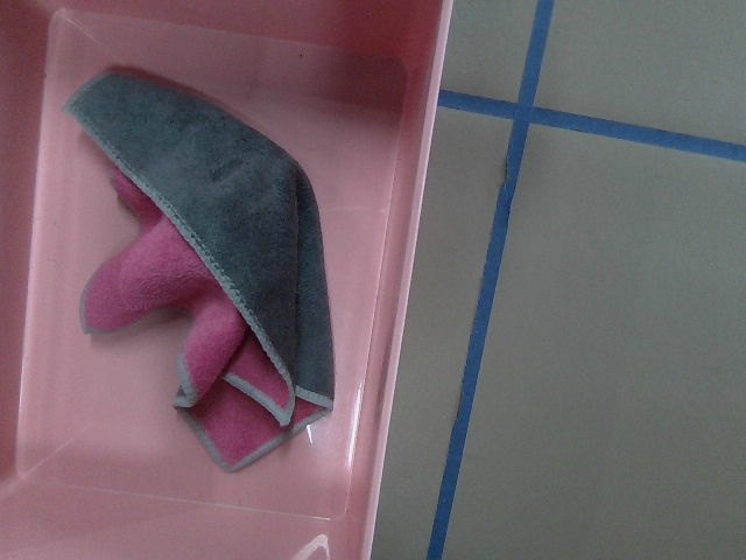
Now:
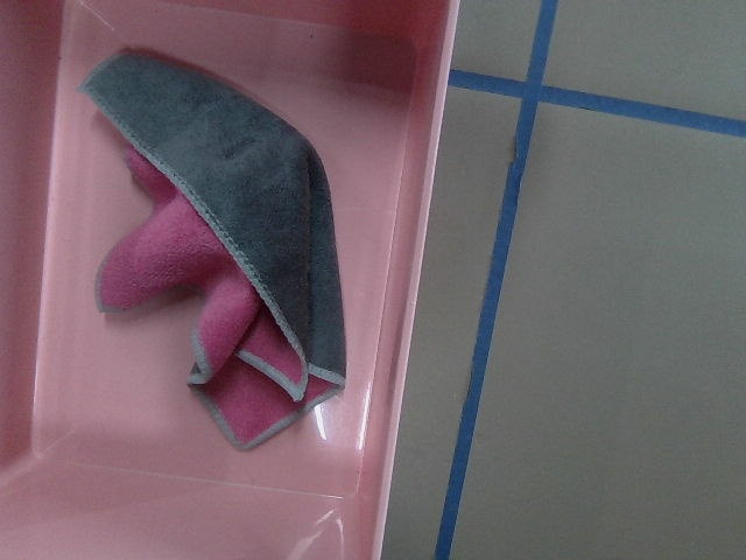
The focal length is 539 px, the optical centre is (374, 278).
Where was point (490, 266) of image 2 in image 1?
[480, 288]
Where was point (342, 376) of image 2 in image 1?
[330, 398]
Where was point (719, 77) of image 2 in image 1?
[712, 100]
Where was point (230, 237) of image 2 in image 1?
[216, 262]
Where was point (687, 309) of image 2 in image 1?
[677, 332]
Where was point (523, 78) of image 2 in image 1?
[515, 100]
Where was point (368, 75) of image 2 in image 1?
[358, 95]
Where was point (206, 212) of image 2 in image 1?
[192, 237]
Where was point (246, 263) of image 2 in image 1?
[232, 288]
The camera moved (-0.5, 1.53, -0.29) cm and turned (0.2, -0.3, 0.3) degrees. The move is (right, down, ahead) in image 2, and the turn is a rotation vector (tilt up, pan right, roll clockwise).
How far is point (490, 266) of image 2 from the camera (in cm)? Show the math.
Match in image 1: (480, 288)
Lens distortion: small
Corrected for the turn = (480, 288) rotated by (-0.2, 0.3, -0.3) degrees = (483, 289)
Shift in y = 289 - 266 = 23 px
Pixels from centre = 289 - 278 = 11 px
Depth = (focal length × move down - pixels from centre × move ahead) / shift = (539 × 1.53 - 11 × (-0.29)) / 23 = (824.67 - (-3.19)) / 23 = 827.86 / 23 = 36.0 cm
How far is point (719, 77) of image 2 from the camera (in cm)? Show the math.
Match in image 1: (712, 100)
Lens distortion: small
Corrected for the turn = (712, 100) rotated by (-0.2, 0.3, -0.3) degrees = (715, 100)
Shift in y = 100 - 77 = 23 px
Pixels from centre = 100 - 278 = -178 px
Depth = (focal length × move down - pixels from centre × move ahead) / shift = (539 × 1.53 - (-178) × (-0.29)) / 23 = (824.67 - 51.62) / 23 = 773.05 / 23 = 33.6 cm
